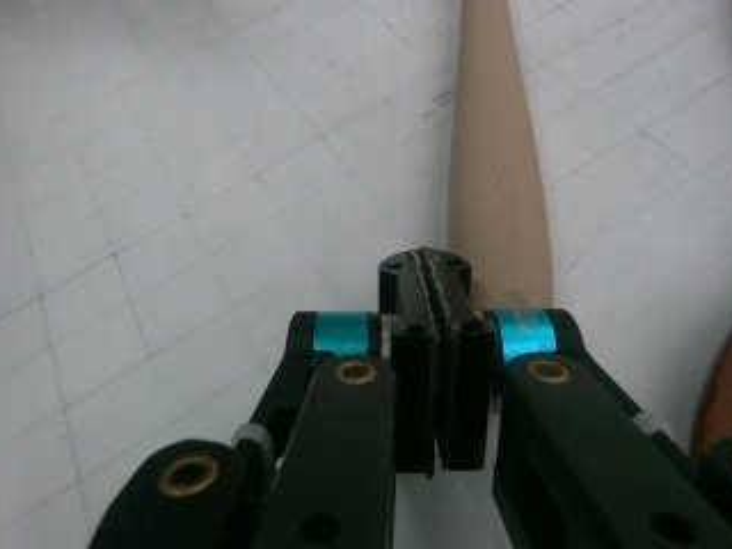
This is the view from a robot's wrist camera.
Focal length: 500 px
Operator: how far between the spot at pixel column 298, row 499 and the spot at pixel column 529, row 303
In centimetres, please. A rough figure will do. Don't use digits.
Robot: six centimetres
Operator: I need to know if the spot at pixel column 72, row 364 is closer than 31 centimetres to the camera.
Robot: yes
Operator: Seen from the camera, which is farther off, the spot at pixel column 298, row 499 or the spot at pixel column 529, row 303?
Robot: the spot at pixel column 529, row 303
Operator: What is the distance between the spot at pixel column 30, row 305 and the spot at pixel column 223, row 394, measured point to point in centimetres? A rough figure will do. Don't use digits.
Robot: seven centimetres
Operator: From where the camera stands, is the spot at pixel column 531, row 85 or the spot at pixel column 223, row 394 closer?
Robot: the spot at pixel column 223, row 394
